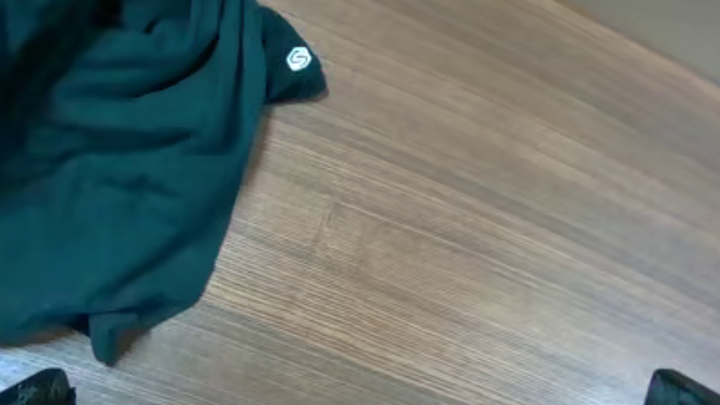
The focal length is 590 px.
Seen from the camera, the point at x=708, y=281 lies at a depth of 50.7 cm.
The point at x=40, y=286 and the point at x=621, y=84 differ in depth, and the closer of them is the point at x=40, y=286.
From where the picture was taken, the point at x=668, y=304 is about 48.9 cm away.
